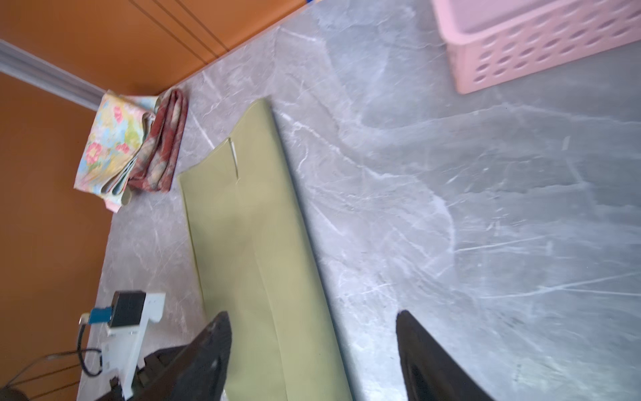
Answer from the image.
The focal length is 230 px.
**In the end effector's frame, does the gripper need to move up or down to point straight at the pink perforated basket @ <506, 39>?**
up

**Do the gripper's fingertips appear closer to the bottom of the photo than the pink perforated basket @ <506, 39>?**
yes

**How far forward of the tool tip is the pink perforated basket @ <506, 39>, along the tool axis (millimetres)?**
approximately 133 millimetres

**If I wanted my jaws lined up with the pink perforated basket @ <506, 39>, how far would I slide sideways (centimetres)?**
right 14.6 centimetres

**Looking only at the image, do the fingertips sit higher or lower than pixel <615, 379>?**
higher

